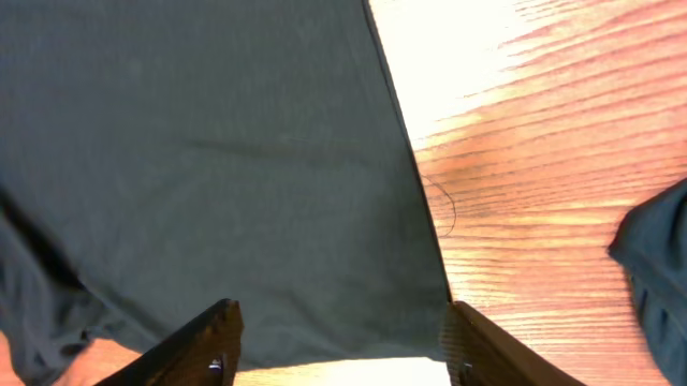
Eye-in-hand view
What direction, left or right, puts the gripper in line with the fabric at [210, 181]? Left
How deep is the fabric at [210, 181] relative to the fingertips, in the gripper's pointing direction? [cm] 22.1 cm
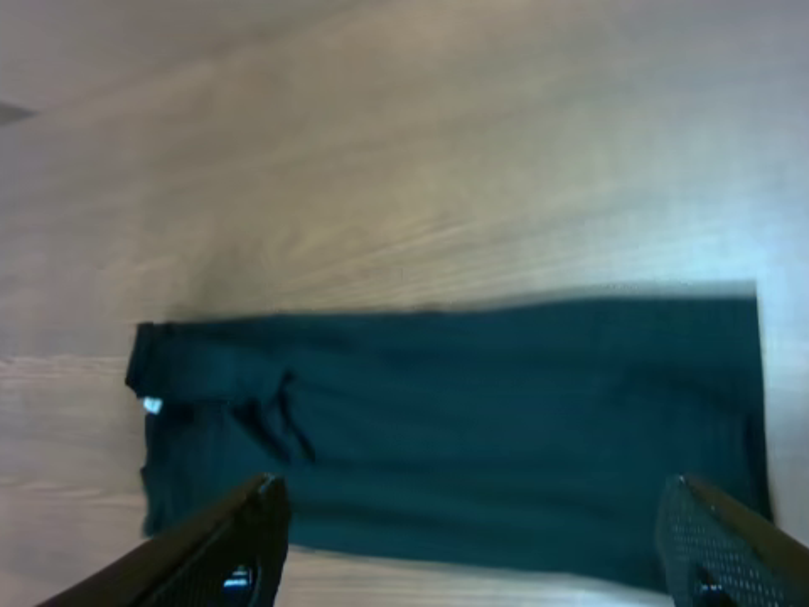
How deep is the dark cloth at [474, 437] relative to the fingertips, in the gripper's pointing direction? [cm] 29.6 cm
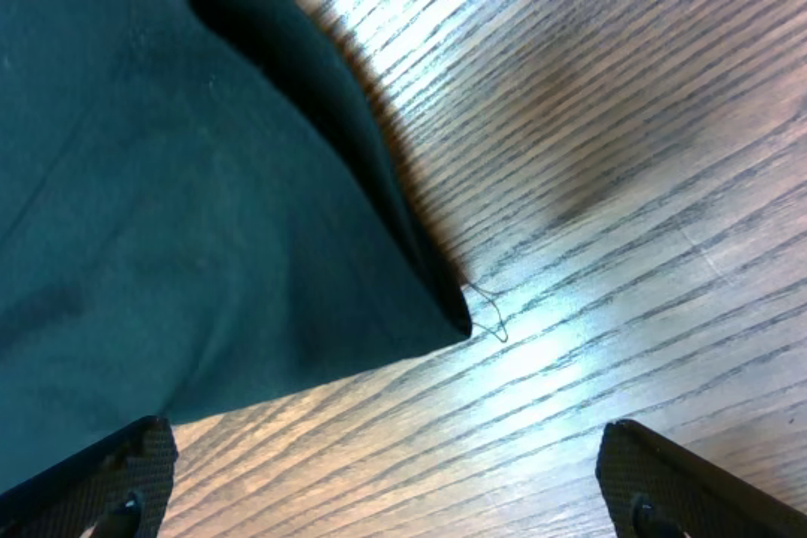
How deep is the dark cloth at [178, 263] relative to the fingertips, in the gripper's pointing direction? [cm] 6.6 cm
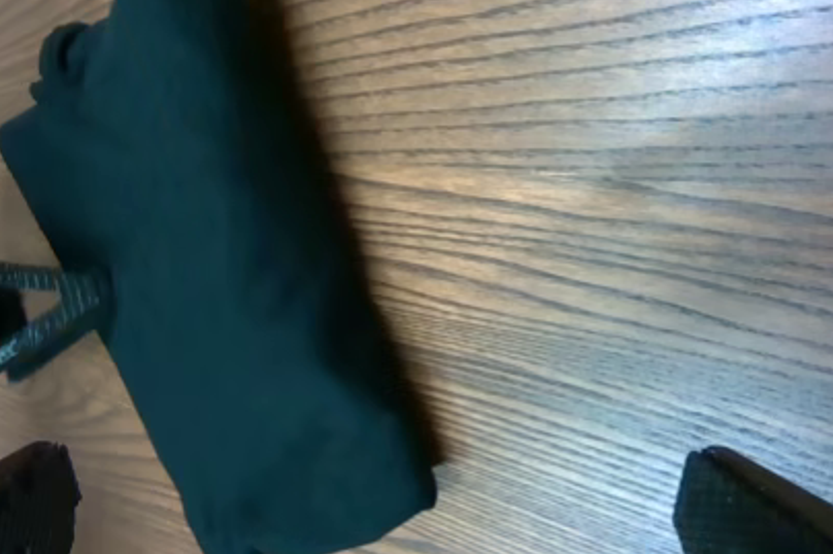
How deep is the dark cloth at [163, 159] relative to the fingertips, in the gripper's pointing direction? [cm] 17.6 cm
